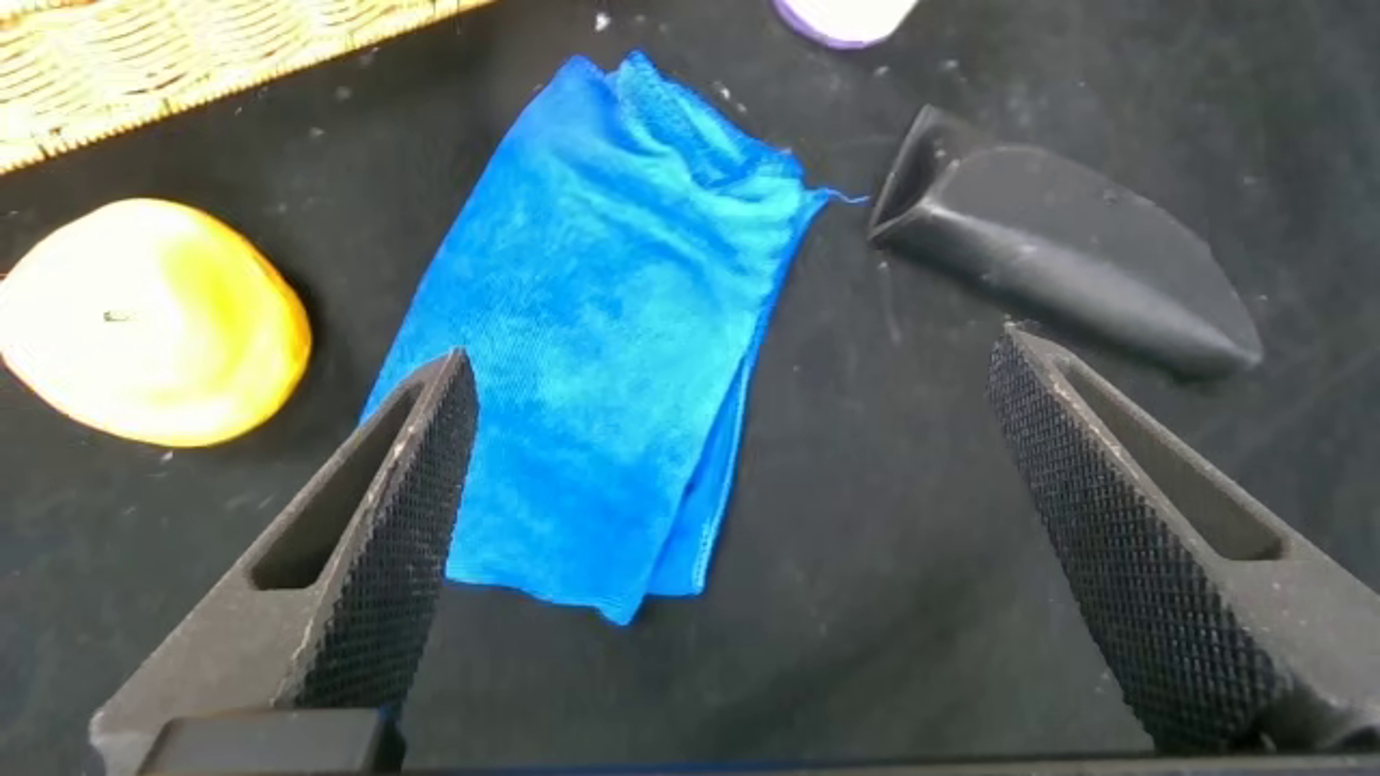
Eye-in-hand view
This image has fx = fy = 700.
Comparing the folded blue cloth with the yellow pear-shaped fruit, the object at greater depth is the folded blue cloth.
